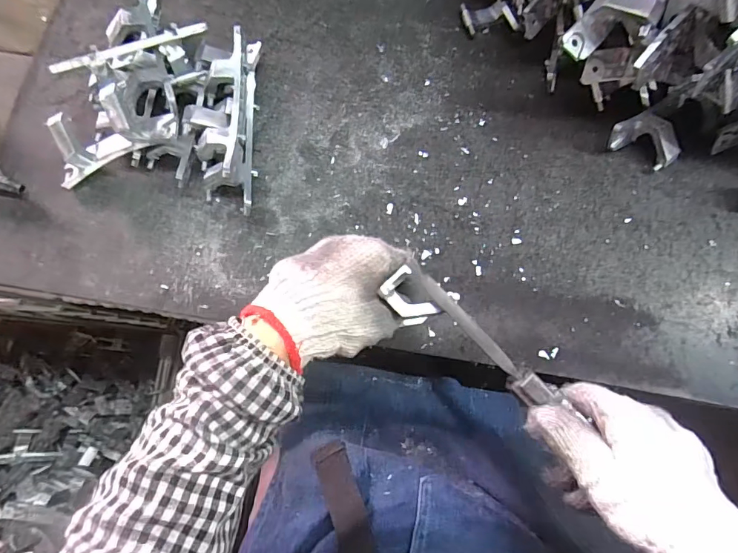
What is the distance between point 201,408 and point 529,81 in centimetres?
45.0

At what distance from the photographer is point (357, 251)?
31.8 centimetres

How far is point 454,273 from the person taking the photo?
1.442 feet

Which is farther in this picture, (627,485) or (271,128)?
(271,128)

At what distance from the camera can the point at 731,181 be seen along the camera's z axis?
433 millimetres

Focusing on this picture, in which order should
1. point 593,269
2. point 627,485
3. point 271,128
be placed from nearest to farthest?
point 627,485 → point 593,269 → point 271,128

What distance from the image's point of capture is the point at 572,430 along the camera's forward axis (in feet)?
0.951

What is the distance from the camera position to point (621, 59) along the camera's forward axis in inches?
15.89

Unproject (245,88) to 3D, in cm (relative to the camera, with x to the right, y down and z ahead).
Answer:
(-12.4, -19.0, 44.2)

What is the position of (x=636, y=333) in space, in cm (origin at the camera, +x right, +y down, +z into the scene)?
(25.3, 5.4, 41.2)

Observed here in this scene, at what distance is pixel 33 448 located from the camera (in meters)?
0.777

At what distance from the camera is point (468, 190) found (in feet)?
1.477

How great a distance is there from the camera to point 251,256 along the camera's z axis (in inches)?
17.69

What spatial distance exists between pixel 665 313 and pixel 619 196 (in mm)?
123

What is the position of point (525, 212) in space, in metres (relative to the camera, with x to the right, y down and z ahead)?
(0.159, -0.065, 0.442)

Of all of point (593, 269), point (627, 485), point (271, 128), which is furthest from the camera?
point (271, 128)

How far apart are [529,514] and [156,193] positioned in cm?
48.4

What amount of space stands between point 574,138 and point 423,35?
0.203 m

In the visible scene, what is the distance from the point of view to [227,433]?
0.907 feet

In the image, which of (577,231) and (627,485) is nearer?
(627,485)

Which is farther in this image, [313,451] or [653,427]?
[313,451]

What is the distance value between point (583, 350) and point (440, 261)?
0.160 meters

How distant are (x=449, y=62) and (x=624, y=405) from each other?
15.09 inches
